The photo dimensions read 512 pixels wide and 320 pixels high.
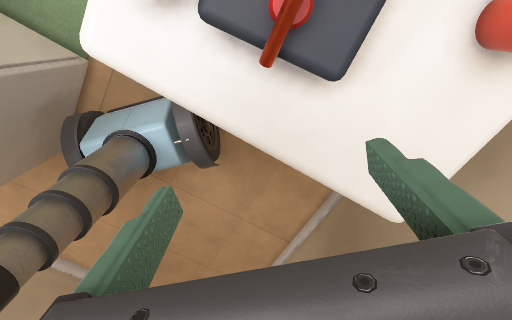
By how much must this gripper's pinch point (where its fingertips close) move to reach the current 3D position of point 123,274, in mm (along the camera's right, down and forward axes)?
(-57, 33, -51)

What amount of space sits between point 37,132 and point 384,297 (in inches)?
55.08

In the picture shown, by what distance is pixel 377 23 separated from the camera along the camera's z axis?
0.335m

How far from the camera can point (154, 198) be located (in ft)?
0.472

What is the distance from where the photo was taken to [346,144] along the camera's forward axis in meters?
0.405

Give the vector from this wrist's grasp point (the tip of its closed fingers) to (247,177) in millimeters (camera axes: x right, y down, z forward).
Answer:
(-52, 82, 1265)

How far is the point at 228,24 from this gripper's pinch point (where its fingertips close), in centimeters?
20.2

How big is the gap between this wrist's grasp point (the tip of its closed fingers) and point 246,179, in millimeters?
1275

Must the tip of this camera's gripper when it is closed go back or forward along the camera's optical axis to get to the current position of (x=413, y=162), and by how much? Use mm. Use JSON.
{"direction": "back", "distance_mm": 43}

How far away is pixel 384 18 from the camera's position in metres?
0.332

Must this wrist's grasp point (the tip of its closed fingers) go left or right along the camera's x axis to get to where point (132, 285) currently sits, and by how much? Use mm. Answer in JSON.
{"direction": "left", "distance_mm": 55}

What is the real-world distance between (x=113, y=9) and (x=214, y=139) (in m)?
0.866

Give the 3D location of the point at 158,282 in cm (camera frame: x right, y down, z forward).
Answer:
(-65.3, 82.1, 178.0)

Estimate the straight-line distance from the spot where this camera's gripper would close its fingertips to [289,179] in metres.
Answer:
1.277

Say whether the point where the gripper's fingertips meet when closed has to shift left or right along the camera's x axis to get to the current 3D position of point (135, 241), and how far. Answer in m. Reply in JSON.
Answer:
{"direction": "left", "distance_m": 0.058}

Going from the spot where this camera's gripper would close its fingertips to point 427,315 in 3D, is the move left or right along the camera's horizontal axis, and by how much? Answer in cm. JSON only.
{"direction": "right", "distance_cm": 2.3}

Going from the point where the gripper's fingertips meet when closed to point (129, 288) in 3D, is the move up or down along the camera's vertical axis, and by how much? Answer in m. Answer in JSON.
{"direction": "down", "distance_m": 0.039}

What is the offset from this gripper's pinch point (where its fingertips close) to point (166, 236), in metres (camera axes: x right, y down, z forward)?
(-0.053, 0.029, -0.015)

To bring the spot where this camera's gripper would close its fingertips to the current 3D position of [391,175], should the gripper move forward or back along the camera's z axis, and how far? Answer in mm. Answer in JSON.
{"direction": "back", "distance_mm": 41}

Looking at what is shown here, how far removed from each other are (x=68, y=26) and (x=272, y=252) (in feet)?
5.015
